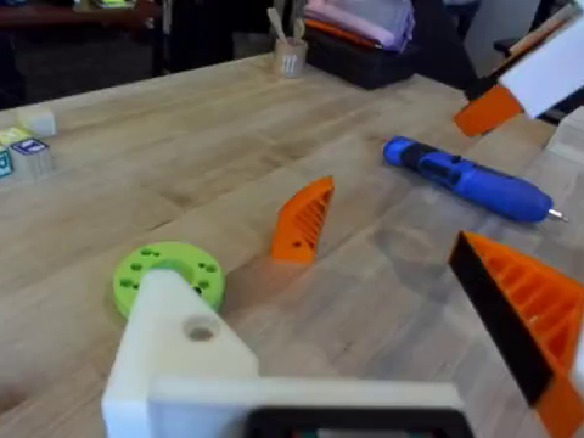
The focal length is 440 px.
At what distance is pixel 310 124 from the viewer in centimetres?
67.1

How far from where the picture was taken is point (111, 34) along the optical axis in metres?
3.258

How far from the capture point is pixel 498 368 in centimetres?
36.5

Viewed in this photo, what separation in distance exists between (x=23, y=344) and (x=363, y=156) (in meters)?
0.463

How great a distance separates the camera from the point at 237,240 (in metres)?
0.428

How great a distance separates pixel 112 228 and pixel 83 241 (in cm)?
3.0

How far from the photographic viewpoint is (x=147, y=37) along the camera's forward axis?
3319 mm

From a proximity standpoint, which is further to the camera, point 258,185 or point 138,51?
point 138,51

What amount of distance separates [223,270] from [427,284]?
0.633ft

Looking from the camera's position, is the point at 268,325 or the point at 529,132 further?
the point at 529,132

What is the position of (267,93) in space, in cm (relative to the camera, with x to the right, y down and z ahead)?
(-4.3, -21.1, 74.5)

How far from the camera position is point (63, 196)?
43.5 centimetres

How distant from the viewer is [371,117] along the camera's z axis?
2.398 feet

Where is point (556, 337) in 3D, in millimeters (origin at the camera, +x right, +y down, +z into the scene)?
(72, 33, 128)

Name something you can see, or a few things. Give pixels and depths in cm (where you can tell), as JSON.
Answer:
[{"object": "bare white holder", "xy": [177, 358]}, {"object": "blue screwdriver", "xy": [471, 183], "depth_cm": 55.3}]

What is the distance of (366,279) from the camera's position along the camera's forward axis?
0.419 metres

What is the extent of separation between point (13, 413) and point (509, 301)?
27.8cm

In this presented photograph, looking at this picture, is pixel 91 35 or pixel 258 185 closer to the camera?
pixel 258 185
